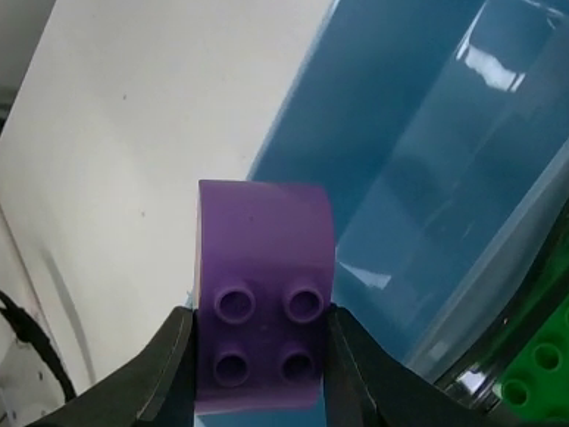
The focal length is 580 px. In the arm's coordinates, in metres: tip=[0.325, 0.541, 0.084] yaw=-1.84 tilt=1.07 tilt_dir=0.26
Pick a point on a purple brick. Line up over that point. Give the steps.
Purple brick: at (265, 267)
Where the gripper would land: (426, 292)
Gap right in the picture ≈ 0.012 m (measured parallel to the ground, though from here the point appears left of the landing spot)
Gap up in the picture ≈ 0.014 m
Picture right, in the arm's axes = (cos(yaw), sin(yaw)) = (cos(-1.84), sin(-1.84)) = (-0.266, -0.964)
Picture up, in the arm's axes = (-sin(yaw), cos(yaw)) = (0.964, -0.266)
Move = gap right × picture right + gap up × picture up = 0.012 × (-0.266, -0.964) + 0.014 × (0.964, -0.266) = (0.010, -0.015) m
Target = tip + move = (0.325, 0.541) + (0.010, -0.015) = (0.335, 0.526) m
Distance to move = √(0.010² + (-0.015)²) = 0.018 m
Lined up before moving (within 0.02 m)? 0.018 < 0.02, so yes
